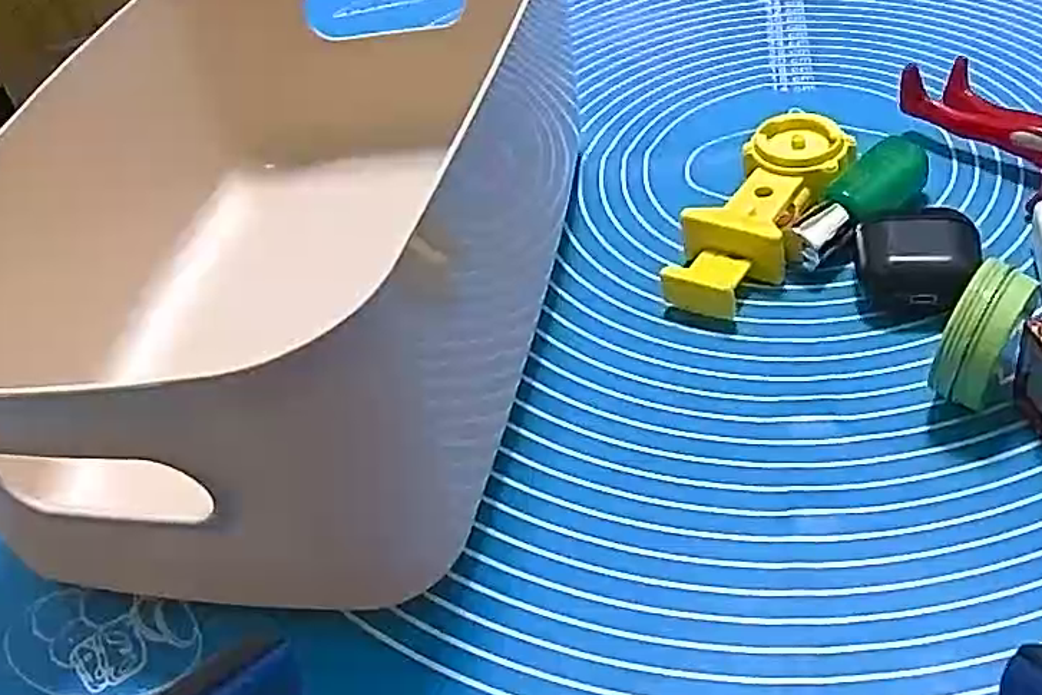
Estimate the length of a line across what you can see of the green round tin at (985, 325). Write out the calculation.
True span ≈ 4.7 cm
Endpoints: (954, 402), (1009, 266)
Span in pixels = √((1009 - 954)² + (402 - 266)²) = 147 px
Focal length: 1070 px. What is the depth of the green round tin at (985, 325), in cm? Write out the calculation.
Distance = focal length · true span / span in pixels = 1070 · 4.7 / 147 = 34.2 cm
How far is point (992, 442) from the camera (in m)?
0.344
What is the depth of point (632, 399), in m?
0.378
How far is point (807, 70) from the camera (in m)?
0.527
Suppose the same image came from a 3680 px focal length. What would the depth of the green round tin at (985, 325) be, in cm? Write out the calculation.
Distance = focal length · true span / span in pixels = 3680 · 4.7 / 147 = 117.7 cm
